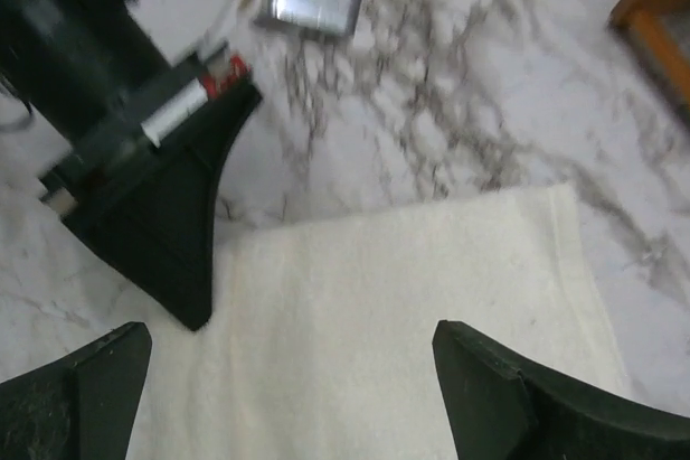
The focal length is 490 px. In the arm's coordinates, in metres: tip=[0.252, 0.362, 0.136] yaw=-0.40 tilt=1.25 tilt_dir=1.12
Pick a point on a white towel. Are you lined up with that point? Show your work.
White towel: at (292, 444)
Where the gripper would land if it went straight down: (268, 384)
Error right in the picture ~ 0.014 m
Error up in the picture ~ -0.030 m
Picture right, in the arm's axes = (cos(yaw), sin(yaw)) = (cos(-0.40), sin(-0.40)) = (0.921, -0.389)
Picture up, in the arm's axes = (-sin(yaw), cos(yaw)) = (0.389, 0.921)
Move = error right * picture right + error up * picture up = 0.014 * (0.921, -0.389) + (-0.030) * (0.389, 0.921) = (0.001, -0.033) m
Target = tip + move = (0.252, 0.362) + (0.001, -0.033) = (0.253, 0.329) m
Distance to move = sqrt(0.001**2 + (-0.033)**2) = 0.033 m
Lined up (within 0.02 m)? 0.033 >= 0.02, so no
